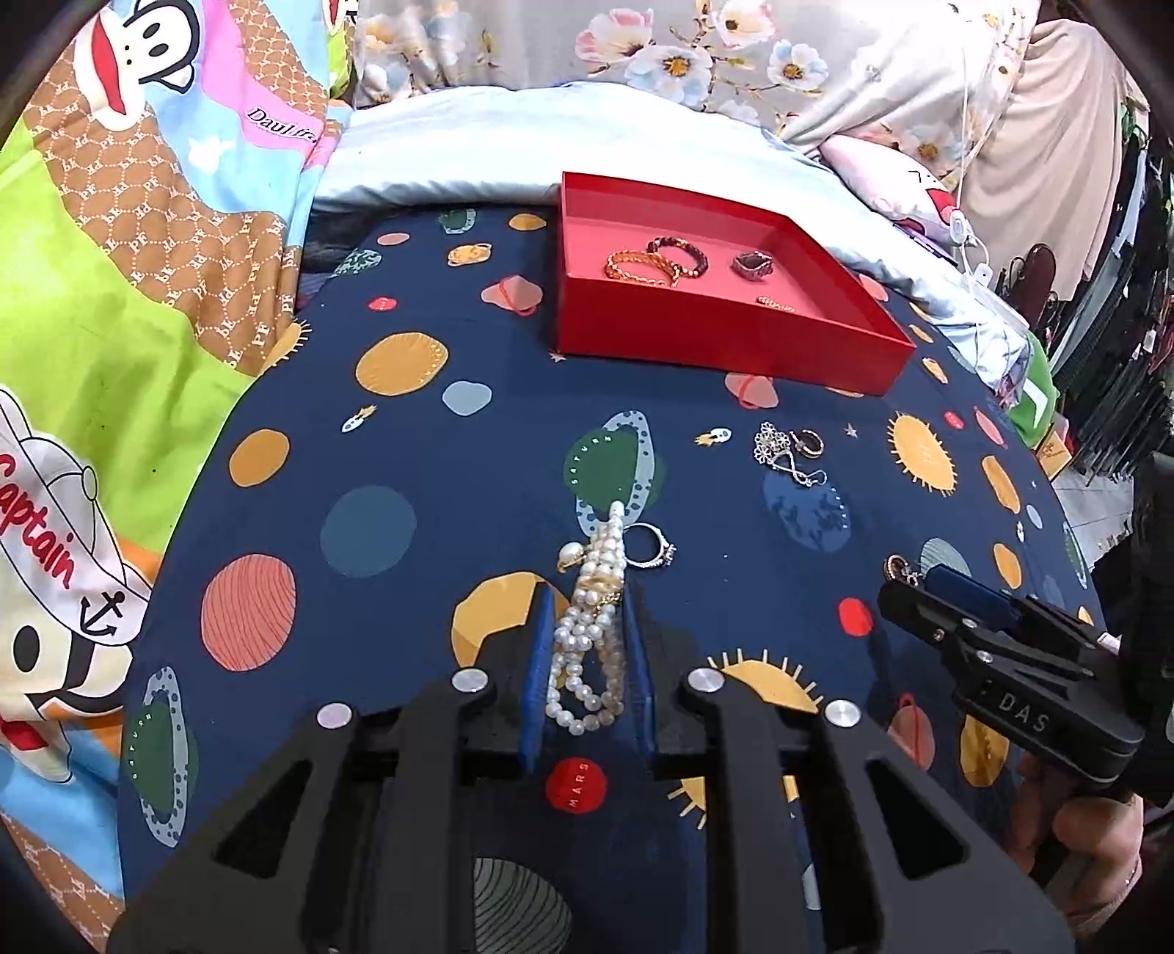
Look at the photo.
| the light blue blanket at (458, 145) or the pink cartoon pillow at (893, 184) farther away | pink cartoon pillow |
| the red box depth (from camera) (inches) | 9 |
